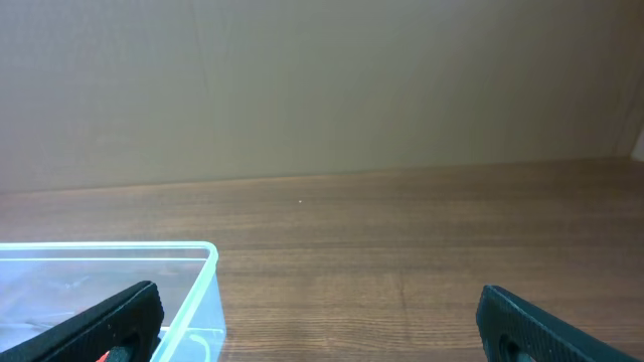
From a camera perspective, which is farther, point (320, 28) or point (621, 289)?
point (320, 28)

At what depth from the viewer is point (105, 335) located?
71 millimetres

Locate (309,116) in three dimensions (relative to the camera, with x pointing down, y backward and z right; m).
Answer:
(-0.114, -0.587, -0.017)

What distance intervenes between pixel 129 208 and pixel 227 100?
0.843 feet

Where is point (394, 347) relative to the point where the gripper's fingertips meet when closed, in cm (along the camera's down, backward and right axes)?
(11.4, -19.3, 6.7)

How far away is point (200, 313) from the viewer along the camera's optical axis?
240 millimetres

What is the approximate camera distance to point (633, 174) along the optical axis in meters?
0.54

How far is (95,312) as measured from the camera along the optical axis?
0.07 metres

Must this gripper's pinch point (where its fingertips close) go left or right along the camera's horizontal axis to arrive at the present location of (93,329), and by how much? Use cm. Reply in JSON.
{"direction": "left", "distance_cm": 4.7}

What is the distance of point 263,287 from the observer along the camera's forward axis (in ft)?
1.21

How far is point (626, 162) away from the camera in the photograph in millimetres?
583

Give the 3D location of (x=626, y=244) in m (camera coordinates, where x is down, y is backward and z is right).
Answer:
(0.077, -0.384, 0.365)

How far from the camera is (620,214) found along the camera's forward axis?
1.441ft

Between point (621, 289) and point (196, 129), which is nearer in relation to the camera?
point (621, 289)

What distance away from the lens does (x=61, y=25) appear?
53.0 centimetres

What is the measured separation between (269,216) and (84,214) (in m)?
0.33

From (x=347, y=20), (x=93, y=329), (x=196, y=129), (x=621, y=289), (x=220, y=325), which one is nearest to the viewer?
(x=93, y=329)

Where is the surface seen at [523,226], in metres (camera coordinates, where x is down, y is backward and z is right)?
(0.063, -0.432, 0.273)

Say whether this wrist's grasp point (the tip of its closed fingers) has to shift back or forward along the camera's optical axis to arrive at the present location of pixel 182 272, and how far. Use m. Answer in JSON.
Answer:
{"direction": "forward", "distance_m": 0.198}

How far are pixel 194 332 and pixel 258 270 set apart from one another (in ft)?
0.53

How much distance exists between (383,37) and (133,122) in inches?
18.53

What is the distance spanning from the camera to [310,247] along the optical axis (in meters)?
0.43

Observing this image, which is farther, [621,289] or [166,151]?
[166,151]

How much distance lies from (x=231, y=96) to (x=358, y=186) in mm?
274

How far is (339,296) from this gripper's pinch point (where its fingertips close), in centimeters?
26.9

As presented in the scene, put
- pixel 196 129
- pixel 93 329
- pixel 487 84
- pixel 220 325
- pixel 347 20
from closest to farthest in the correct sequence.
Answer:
pixel 93 329 < pixel 220 325 < pixel 347 20 < pixel 487 84 < pixel 196 129

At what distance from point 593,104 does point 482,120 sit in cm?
18.9
